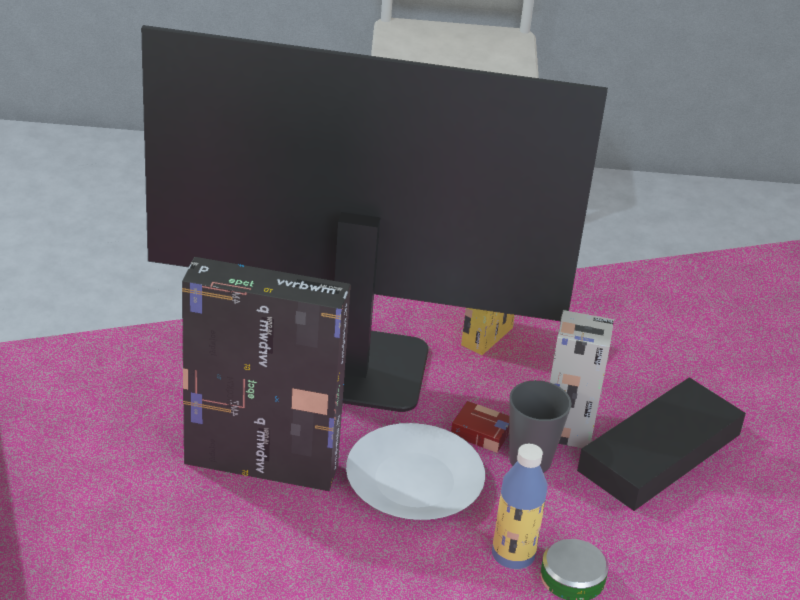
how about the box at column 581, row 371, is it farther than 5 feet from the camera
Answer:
Yes
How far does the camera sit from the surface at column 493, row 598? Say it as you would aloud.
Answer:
Seven feet
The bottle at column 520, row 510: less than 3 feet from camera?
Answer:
No
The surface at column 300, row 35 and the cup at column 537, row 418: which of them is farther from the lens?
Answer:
The surface at column 300, row 35
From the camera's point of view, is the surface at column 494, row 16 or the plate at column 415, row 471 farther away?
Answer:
The surface at column 494, row 16
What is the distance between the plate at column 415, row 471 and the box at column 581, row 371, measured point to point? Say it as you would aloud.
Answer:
One foot
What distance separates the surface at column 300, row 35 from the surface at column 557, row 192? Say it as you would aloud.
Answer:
Eight feet
